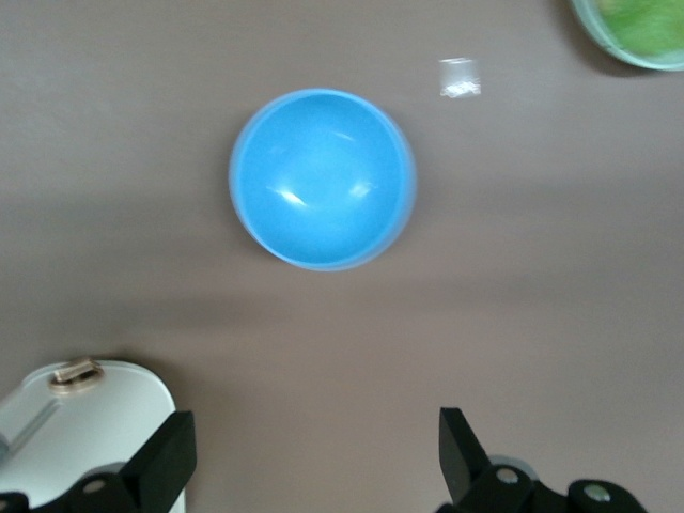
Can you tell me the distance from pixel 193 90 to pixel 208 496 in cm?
40.7

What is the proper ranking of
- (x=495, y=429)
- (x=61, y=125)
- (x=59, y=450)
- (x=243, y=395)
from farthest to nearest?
(x=495, y=429)
(x=243, y=395)
(x=61, y=125)
(x=59, y=450)

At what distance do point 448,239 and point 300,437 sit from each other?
0.25 metres

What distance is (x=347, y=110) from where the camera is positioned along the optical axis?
1.037 feet

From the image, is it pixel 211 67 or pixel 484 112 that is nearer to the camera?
pixel 211 67

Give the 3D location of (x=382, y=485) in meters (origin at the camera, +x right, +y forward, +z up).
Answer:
(0.041, 0.459, -0.251)

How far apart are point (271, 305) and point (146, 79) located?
0.22 meters

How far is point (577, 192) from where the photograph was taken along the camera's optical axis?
39.5cm

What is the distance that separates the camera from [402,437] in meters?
0.45

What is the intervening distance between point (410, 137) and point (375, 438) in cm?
31.1

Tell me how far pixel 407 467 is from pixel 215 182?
0.36 m

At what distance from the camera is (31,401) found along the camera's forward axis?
0.33 metres

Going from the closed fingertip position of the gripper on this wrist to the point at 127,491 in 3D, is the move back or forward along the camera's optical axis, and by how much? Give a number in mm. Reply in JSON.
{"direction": "back", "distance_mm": 60}

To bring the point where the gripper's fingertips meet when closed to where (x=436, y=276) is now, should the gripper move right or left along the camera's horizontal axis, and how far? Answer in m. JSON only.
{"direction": "right", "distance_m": 0.099}

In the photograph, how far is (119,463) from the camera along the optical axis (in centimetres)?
26.6

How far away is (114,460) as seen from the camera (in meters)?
0.29

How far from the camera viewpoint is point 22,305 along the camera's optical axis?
368mm

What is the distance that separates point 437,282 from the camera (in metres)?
0.40

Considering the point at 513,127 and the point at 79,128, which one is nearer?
the point at 79,128

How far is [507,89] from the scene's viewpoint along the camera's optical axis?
36.3 cm

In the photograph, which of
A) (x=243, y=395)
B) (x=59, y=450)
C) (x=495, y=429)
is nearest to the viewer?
(x=59, y=450)

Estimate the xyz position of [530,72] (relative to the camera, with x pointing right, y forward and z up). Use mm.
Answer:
(163, 362, 166)

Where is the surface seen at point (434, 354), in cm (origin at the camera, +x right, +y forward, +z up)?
(9.1, 42.3, -9.5)

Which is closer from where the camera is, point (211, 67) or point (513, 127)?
point (211, 67)

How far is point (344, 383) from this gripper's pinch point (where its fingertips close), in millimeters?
265

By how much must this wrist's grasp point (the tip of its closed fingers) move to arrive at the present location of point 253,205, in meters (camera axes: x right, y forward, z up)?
(-0.061, 0.160, 0.106)

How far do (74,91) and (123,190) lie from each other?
84 mm
